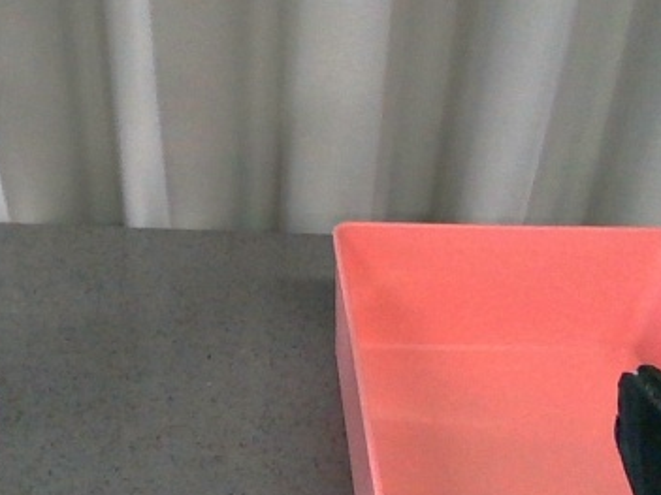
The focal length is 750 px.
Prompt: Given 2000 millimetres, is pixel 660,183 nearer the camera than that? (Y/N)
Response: Y

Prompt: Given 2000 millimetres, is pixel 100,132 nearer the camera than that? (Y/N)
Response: Y

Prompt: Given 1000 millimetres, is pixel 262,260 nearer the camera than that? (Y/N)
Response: Y

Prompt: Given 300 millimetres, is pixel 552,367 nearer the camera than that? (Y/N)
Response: N

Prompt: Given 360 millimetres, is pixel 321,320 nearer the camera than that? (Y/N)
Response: N

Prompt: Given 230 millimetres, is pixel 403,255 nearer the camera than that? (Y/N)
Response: N

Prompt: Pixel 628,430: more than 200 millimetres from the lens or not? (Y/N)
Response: N

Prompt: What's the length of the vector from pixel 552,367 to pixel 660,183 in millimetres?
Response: About 254 millimetres

